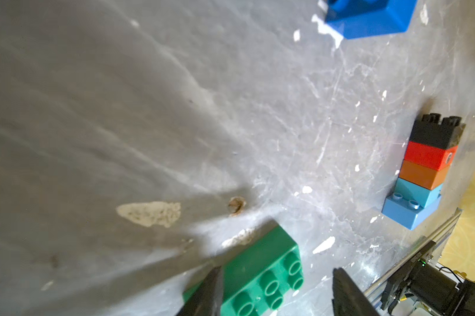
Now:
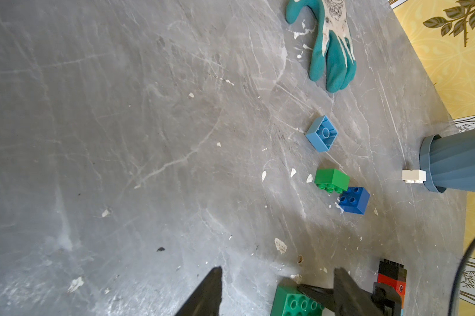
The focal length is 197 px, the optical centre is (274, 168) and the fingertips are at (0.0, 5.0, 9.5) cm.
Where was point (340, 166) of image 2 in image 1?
out of view
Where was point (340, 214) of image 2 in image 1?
[334, 52]
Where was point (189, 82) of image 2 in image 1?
out of view
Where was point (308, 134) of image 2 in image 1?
out of view
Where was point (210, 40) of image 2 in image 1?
out of view
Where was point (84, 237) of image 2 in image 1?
out of view
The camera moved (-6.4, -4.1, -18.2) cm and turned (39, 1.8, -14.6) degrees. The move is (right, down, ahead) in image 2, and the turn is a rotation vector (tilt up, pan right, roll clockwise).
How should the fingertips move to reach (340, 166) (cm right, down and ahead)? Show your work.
Same point in image 1: out of view, so can't triangulate
Depth by eye ~ 30.3 cm
Right of the camera = (x - centre x) * depth / focal length = (340 - 274) * 30.3 / 197 = 10.2 cm
Down from the camera = (y - centre y) * depth / focal length = (166 - 168) * 30.3 / 197 = -0.3 cm
From the fingertips = (right, down, depth) - fingertips = (10.2, -0.3, 30.3) - (0.0, 5.0, 9.5) = (10.2, -5.3, 20.8) cm
Would the fingertips close on that exact spot? no
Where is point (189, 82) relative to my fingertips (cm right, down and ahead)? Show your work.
Same point in image 1: out of view, so can't triangulate
Depth by eye ~ 18.7 cm
Right of the camera ~ -8.1 cm
Down from the camera ~ -7.7 cm
From the fingertips = (right, down, depth) - fingertips = (-8.1, -7.7, 18.7) - (0.0, 5.0, 9.5) = (-8.1, -12.7, 9.2) cm
Would the fingertips close on that exact spot? no
